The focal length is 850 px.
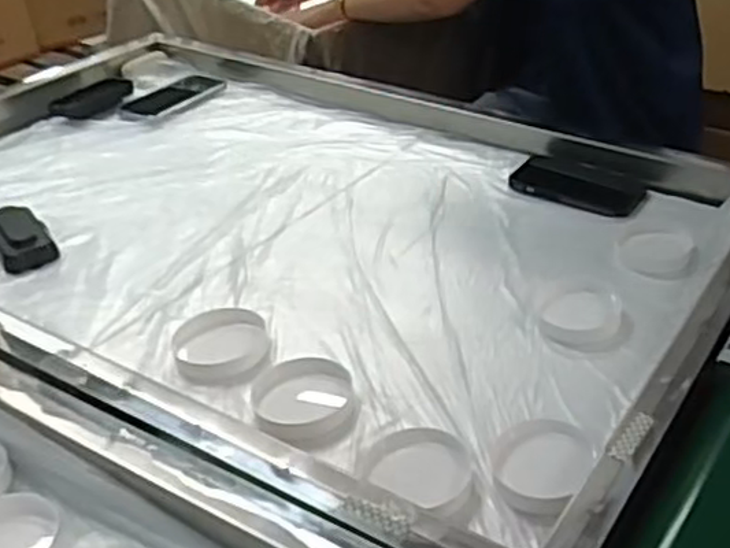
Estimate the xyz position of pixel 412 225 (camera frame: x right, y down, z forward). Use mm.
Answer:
(54, -52, 912)

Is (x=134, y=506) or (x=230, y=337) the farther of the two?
(x=230, y=337)

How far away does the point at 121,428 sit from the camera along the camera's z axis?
0.655 metres

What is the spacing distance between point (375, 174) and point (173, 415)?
44.9 cm

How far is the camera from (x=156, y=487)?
0.616 meters

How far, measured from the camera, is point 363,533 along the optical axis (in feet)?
1.810

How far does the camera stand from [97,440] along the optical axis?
2.140 feet

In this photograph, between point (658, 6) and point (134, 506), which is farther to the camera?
point (658, 6)

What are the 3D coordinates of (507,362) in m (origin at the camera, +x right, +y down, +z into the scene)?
(0.123, 0.075, 0.717)

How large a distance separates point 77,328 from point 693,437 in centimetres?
54.0

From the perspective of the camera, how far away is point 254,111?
1.212 metres

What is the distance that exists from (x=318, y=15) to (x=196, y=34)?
0.670 feet

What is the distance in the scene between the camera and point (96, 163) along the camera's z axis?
1.114m

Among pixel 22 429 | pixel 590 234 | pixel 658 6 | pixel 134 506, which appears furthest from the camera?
pixel 658 6

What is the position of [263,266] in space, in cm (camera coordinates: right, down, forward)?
(-9.5, -0.9, 87.8)

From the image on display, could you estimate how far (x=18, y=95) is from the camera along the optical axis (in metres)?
1.261

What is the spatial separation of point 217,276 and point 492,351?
295 millimetres

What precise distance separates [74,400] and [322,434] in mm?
183

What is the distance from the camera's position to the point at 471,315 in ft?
2.556

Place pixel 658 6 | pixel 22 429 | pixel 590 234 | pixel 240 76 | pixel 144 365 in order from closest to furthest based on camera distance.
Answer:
pixel 22 429, pixel 144 365, pixel 590 234, pixel 658 6, pixel 240 76

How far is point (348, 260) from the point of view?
2.852ft

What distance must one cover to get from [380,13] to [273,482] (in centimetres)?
83.8
